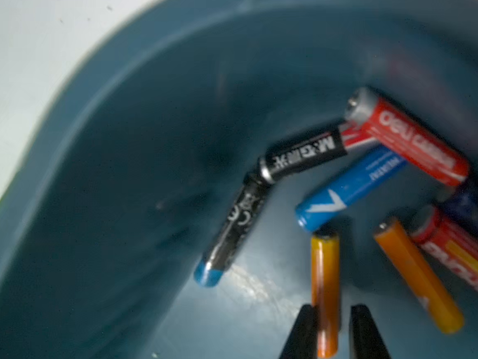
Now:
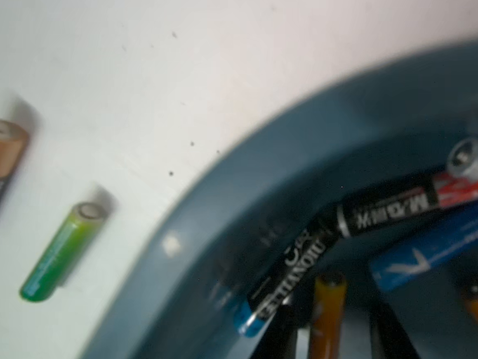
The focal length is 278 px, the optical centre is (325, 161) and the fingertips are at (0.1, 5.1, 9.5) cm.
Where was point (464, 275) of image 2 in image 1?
[376, 213]
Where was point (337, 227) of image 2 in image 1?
[261, 173]
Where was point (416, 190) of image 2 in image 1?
[324, 134]
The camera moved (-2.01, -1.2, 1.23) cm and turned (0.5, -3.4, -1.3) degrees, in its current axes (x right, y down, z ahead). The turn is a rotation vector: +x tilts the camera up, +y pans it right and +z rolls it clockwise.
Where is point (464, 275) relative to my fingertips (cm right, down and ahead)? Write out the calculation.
Match in image 1: (376, 213)
Lens distortion: small
Without the rotation = (376, 213) rotated by (-0.5, 3.4, 1.3) degrees = (392, 218)
Disparity in x = 392 - 464 = -72 px
Pixels from centre = 392 - 325 = 67 px
Depth = (focal length · move right - pixels from centre · move ahead) / disparity = (278 · (-2.01) - 67 · 1.23) / (-72) = (-558.78 - 82.41) / (-72) = -641.19 / (-72) = 8.9 cm
Right of the camera ≈ 4.4 cm
Down from the camera ≈ 3.4 cm
From the fingertips = (right, down, depth) - fingertips = (4.4, 3.4, 8.9) - (0.1, 5.1, 9.5) = (4.3, -1.7, -0.6) cm
Is that point where the fingertips would close? maybe
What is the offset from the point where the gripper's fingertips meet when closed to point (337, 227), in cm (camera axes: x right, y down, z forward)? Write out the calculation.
Match in image 1: (261, 173)
Lens distortion: small
Without the rotation = (261, 173) rotated by (-0.5, 3.4, 1.3) degrees = (278, 174)
Disparity in x = 278 - 337 = -59 px
Pixels from centre = 278 - 325 = -47 px
Depth = (focal length · move right - pixels from centre · move ahead) / disparity = (278 · (-2.01) - (-47) · 1.23) / (-59) = (-558.78 - (-57.81)) / (-59) = -500.97 / (-59) = 8.5 cm
Right of the camera ≈ 0.4 cm
Down from the camera ≈ 1.8 cm
From the fingertips = (right, down, depth) - fingertips = (0.4, 1.8, 8.5) - (0.1, 5.1, 9.5) = (0.3, -3.3, -1.0) cm
Is that point where the fingertips would close? no
